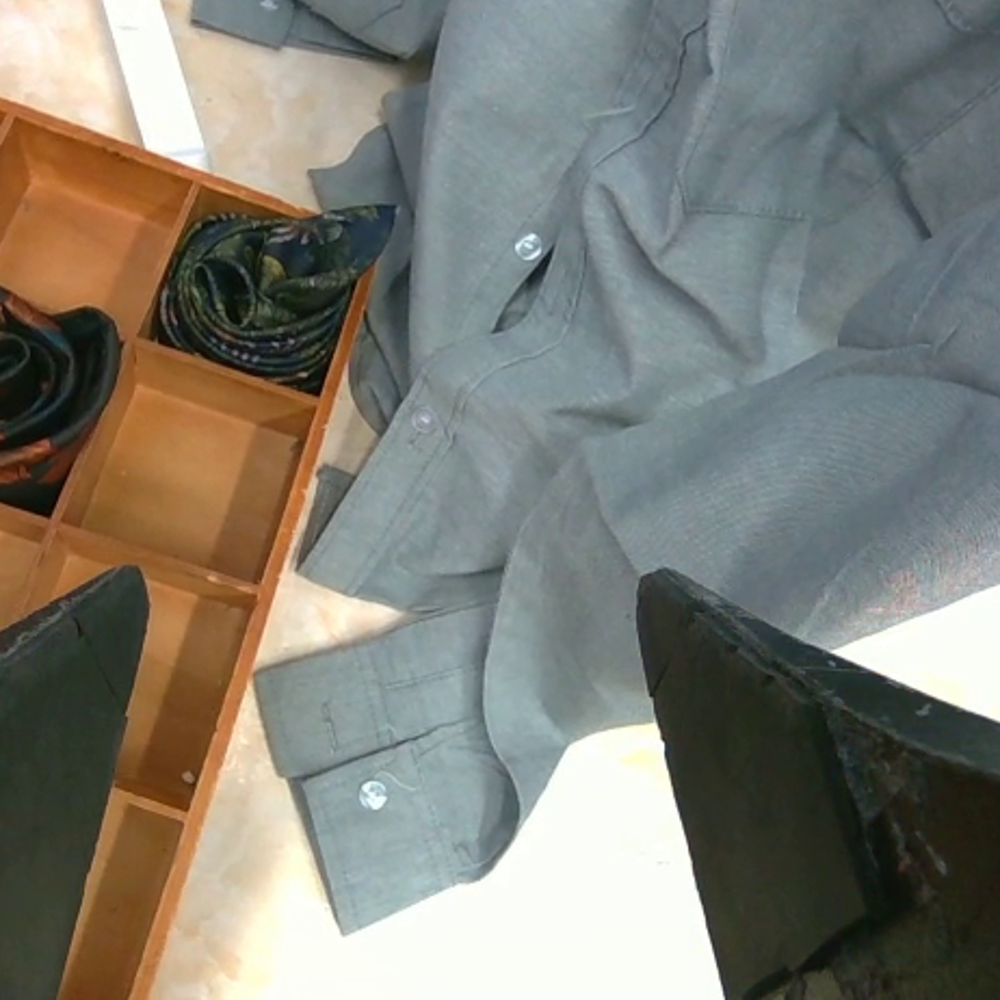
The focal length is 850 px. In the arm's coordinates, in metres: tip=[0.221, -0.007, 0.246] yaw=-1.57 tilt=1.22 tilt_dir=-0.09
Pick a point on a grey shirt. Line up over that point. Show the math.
Grey shirt: at (724, 286)
Going straight down, the gripper lands at: (276, 704)
Error right in the image ≈ 0.141 m
Error up in the image ≈ 0.135 m
Image right, in the arm's axes = (cos(yaw), sin(yaw)) = (cos(-1.57), sin(-1.57)) = (0.001, -1.000)
Image up, in the arm's axes = (-sin(yaw), cos(yaw)) = (1.000, 0.001)
Move = error right × image right + error up × image up = 0.141 × (0.001, -1.000) + 0.135 × (1.000, 0.001) = (0.135, -0.141) m
Target = tip + move = (0.221, -0.007) + (0.135, -0.141) = (0.356, -0.148) m
Length of the move = √(0.135² + (-0.141)²) = 0.195 m
Lined up to begin with (within 0.02 m)? 0.195 ≥ 0.02, so no
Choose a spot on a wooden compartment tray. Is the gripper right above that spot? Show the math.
Wooden compartment tray: at (252, 650)
Going straight down, the gripper lands at: (276, 704)
Error right in the image ≈ -0.014 m
Error up in the image ≈ 0.017 m
Image right, in the arm's axes = (cos(yaw), sin(yaw)) = (cos(-1.57), sin(-1.57)) = (0.001, -1.000)
Image up, in the arm's axes = (-sin(yaw), cos(yaw)) = (1.000, 0.001)
Move = error right × image right + error up × image up = -0.014 × (0.001, -1.000) + 0.017 × (1.000, 0.001) = (0.017, 0.014) m
Target = tip + move = (0.221, -0.007) + (0.017, 0.014) = (0.238, 0.007) m
Length of the move = √(0.017² + 0.014²) = 0.022 m
Lined up (within 0.02 m)? 0.022 ≥ 0.02, so no
